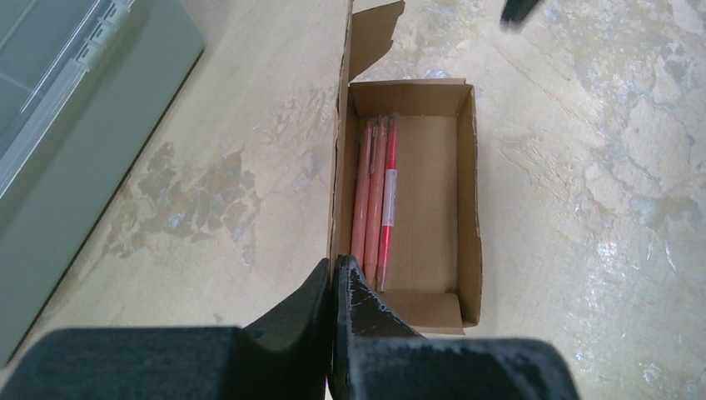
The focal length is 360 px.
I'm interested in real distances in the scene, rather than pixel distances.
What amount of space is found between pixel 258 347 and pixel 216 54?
0.43 metres

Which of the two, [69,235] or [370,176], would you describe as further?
[69,235]

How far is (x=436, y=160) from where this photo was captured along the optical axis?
1.027 feet

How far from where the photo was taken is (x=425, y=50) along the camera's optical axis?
0.35 meters

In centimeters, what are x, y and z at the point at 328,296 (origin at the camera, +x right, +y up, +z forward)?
(-0.9, -2.7, 10.5)

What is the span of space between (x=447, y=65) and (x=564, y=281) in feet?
0.71

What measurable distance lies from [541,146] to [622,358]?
0.17 metres

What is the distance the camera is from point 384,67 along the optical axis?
353mm

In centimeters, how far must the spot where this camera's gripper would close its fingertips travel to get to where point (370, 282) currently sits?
14.9

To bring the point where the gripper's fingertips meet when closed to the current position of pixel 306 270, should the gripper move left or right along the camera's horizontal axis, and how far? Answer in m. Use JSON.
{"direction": "left", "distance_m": 0.037}

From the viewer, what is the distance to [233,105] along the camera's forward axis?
0.38 metres

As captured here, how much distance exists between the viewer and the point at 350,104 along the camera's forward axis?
30.0 cm

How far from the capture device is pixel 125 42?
30.9 cm

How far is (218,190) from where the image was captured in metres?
0.35

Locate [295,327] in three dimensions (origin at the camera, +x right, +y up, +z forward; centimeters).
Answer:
(-1.3, -2.7, 7.7)

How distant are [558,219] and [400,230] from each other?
12.6cm

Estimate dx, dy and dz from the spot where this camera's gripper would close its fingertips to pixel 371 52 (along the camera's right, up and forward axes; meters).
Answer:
(0.018, 0.135, 0.113)

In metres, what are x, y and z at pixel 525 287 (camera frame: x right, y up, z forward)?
(0.129, -0.065, 0.275)

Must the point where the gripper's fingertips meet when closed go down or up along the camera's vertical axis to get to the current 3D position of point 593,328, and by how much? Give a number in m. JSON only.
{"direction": "down", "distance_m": 0.067}

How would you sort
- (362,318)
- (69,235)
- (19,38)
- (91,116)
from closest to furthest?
(362,318)
(19,38)
(91,116)
(69,235)

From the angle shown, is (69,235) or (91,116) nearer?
(91,116)

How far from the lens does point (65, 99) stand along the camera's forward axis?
276mm

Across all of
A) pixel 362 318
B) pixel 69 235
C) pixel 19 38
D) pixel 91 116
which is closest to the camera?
pixel 362 318

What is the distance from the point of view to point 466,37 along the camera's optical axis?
34.4 cm

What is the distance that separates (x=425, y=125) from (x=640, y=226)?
0.611 ft

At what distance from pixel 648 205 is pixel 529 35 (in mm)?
181

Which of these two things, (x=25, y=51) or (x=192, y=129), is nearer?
(x=25, y=51)
